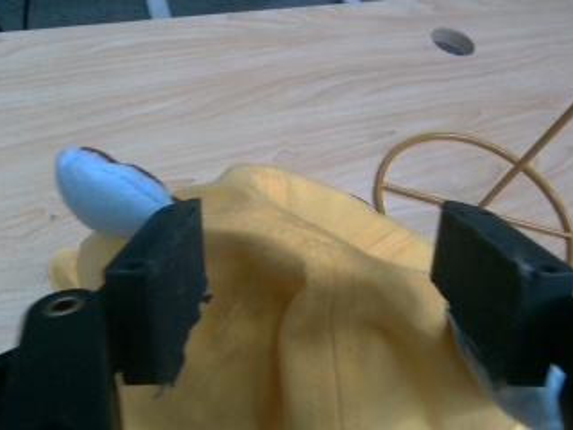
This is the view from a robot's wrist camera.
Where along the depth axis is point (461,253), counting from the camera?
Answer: 87 mm
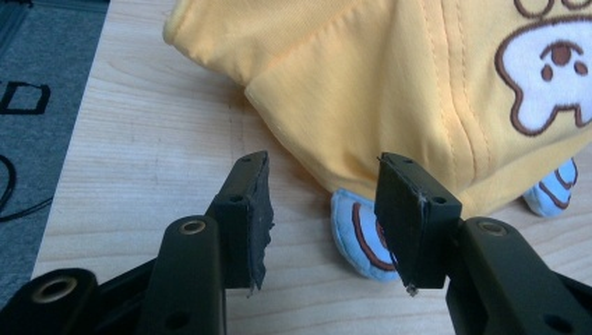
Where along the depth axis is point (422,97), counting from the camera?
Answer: 114 mm
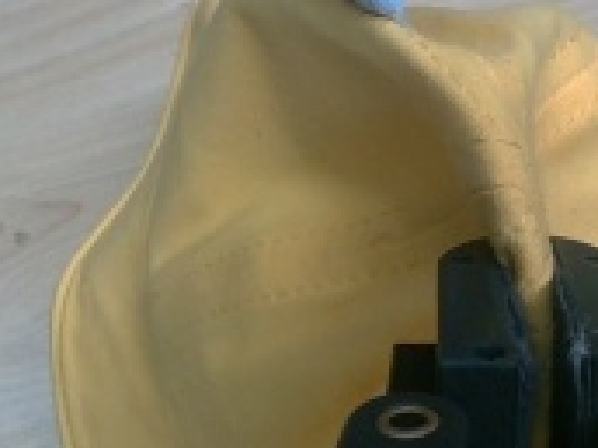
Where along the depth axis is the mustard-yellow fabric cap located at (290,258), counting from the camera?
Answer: 153 mm
